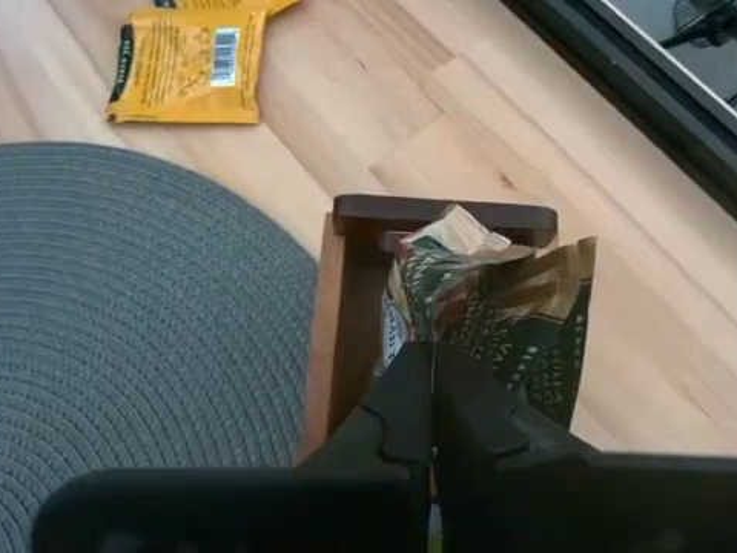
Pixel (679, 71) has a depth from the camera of 21 cm.
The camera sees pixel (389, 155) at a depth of 23 cm.
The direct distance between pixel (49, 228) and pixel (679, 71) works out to 29 cm.
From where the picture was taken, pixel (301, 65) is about 24 cm away.
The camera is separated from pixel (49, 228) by 23 cm.
